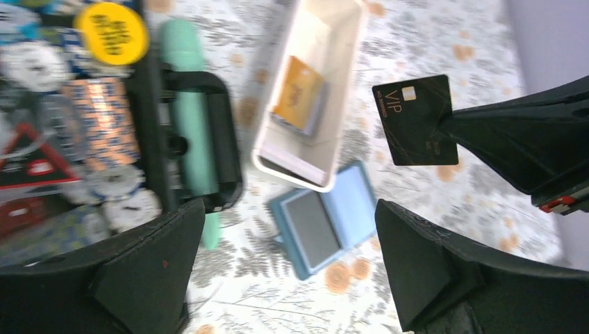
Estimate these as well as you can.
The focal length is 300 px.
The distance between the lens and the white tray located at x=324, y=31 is 44 centimeters.
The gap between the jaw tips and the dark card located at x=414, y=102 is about 14 centimeters.
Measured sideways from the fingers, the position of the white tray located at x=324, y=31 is 4 centimeters right.
